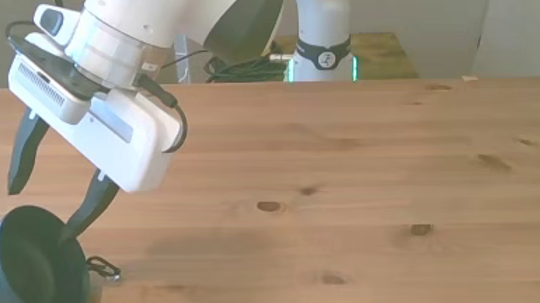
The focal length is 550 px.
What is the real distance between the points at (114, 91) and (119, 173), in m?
0.07
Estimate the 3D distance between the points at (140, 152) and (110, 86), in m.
0.07
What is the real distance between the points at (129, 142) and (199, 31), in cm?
14.4
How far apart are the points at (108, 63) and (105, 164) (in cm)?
9.3
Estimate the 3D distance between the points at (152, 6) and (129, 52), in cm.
4.5
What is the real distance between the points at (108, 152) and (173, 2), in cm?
14.7
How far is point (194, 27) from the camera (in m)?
0.56
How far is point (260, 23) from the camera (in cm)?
54.8
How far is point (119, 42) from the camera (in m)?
0.47
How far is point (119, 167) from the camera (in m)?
0.49
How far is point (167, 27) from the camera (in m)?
0.49
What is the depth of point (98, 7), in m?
0.47
